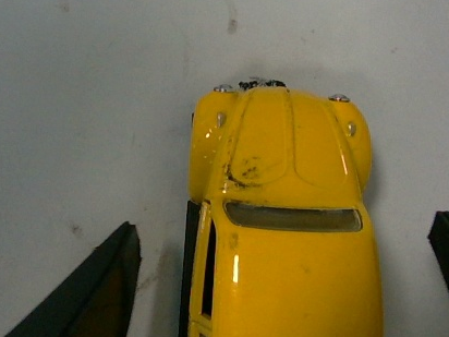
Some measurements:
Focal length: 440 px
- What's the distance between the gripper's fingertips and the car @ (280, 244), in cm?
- 0.8 centimeters.
